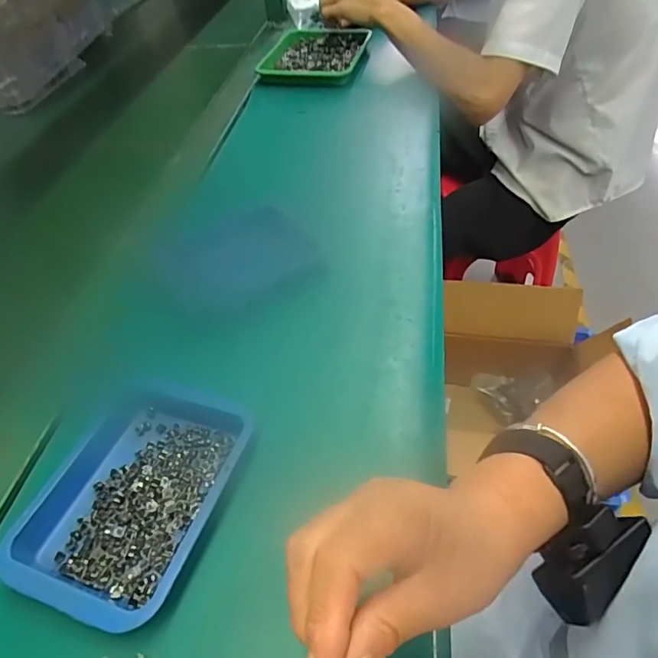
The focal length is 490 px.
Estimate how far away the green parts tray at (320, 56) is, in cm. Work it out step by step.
Edge pixels: (262, 58), (362, 57)
True span ~ 18.0 cm
Apparent span = sqrt((362 - 262)**2 + (58 - 57)**2) = 100 px
Depth = focal length * true span / apparent span = 490 * 18.0 / 100 = 88.2 cm
